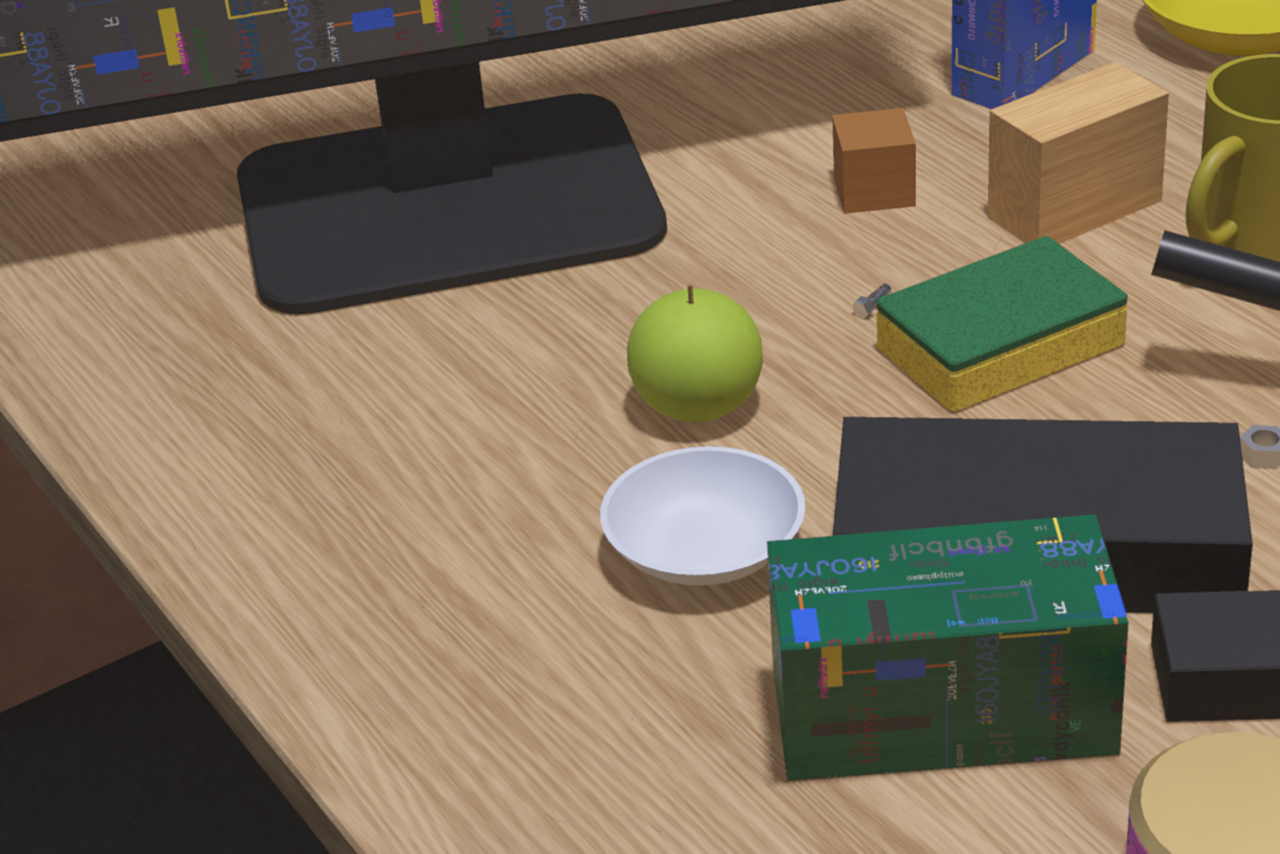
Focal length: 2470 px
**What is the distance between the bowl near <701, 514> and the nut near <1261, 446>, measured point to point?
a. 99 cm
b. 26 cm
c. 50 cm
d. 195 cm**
b

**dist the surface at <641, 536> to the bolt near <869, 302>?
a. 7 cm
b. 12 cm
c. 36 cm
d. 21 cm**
d

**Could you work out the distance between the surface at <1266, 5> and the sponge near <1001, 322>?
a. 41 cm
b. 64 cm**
a

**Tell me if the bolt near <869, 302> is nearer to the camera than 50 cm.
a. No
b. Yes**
a

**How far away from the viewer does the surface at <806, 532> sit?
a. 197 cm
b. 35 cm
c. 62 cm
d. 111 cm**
d

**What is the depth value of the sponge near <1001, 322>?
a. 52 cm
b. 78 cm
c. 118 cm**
c

